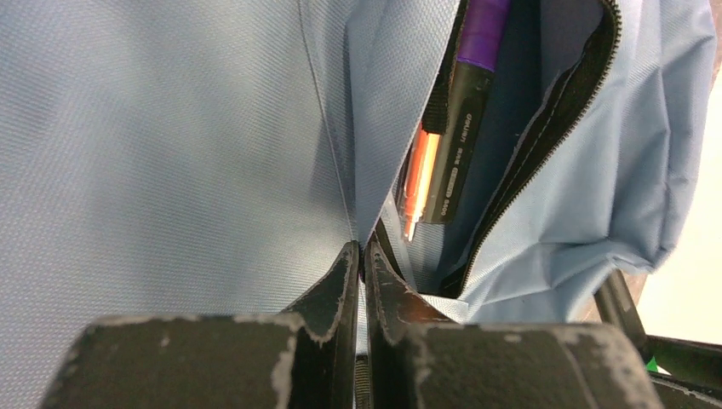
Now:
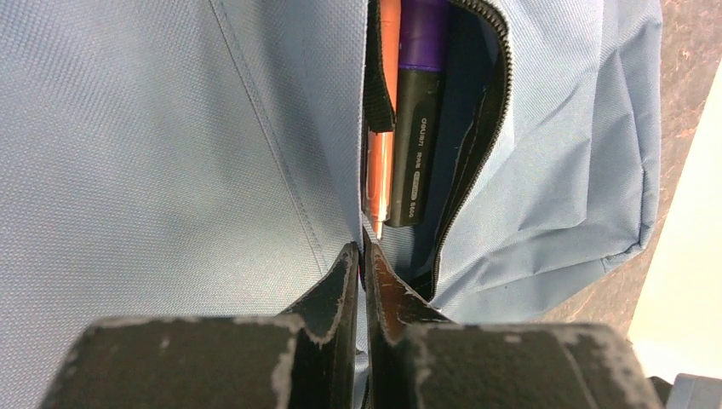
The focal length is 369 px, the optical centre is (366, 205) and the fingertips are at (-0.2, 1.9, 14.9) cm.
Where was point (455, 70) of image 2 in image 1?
[504, 69]
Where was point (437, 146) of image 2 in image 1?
[476, 144]
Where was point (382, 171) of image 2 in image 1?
[423, 169]
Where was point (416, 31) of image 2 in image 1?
[474, 26]
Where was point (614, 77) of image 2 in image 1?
[653, 94]
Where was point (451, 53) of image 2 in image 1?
[501, 52]
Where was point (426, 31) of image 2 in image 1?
[484, 27]
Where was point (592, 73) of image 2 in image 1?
[620, 87]
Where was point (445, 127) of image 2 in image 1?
[487, 125]
